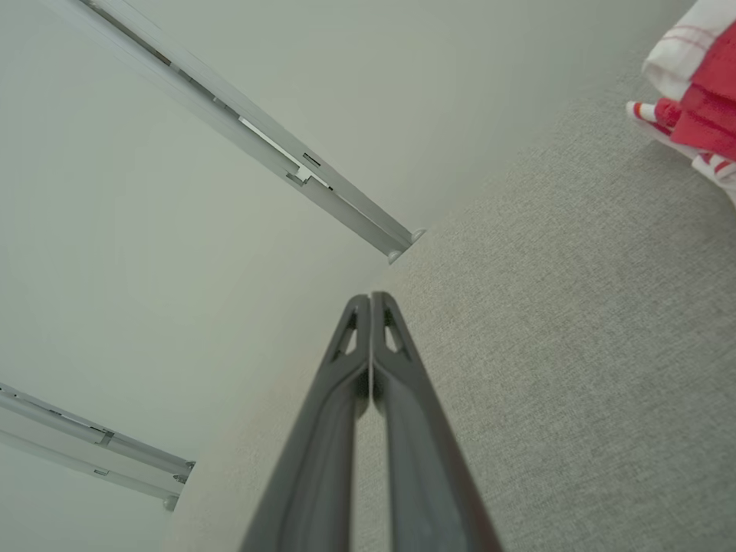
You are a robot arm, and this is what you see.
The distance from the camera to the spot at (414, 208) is 742mm.
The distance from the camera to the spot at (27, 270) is 822mm.
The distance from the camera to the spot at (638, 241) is 205mm.
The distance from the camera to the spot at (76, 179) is 712mm.
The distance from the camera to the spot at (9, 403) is 1004mm.
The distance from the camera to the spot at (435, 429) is 66mm.
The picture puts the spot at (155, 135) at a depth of 671mm.
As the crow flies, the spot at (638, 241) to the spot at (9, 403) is 1461mm.
